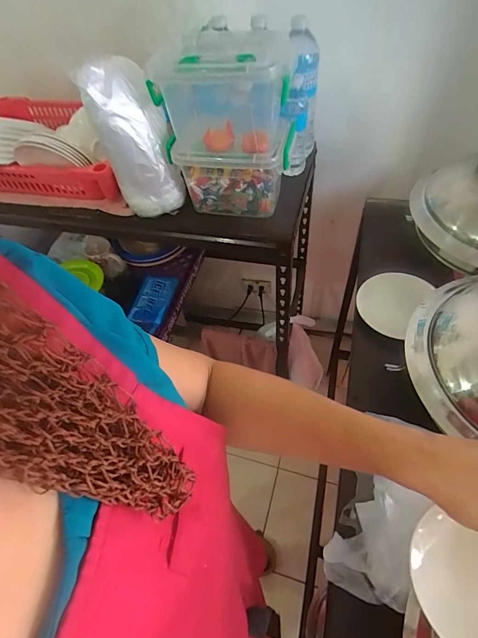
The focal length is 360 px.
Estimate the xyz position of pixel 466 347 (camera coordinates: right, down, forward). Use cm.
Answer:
(32.1, 4.0, 50.4)

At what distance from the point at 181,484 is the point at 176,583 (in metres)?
0.053

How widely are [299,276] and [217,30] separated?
0.734 meters

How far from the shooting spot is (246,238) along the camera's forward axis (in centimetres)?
72.2

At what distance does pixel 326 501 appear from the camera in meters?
1.216

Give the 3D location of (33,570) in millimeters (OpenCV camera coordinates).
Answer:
(-86, 105, 150)

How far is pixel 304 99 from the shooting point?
0.671m

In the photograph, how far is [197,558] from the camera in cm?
21.7

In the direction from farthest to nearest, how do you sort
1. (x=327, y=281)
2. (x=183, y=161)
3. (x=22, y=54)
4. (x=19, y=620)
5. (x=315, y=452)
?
(x=327, y=281) > (x=22, y=54) > (x=183, y=161) > (x=315, y=452) > (x=19, y=620)

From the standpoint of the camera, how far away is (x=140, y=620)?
0.566 feet

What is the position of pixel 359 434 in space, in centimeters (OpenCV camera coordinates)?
(9.5, 9.1, 28.2)

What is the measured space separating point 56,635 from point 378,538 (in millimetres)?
379

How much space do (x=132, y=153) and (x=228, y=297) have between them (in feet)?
3.406

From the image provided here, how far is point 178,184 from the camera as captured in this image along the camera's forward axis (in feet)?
2.346

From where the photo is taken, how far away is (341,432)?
0.940 feet

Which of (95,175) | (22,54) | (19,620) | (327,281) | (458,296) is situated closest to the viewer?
(19,620)

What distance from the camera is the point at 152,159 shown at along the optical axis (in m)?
0.642

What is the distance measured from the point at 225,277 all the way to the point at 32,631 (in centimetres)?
141.3

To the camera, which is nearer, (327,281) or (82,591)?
(82,591)

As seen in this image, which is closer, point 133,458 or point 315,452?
point 133,458

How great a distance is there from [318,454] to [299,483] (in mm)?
1057

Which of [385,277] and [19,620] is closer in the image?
[19,620]

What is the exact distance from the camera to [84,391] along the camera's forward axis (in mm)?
173
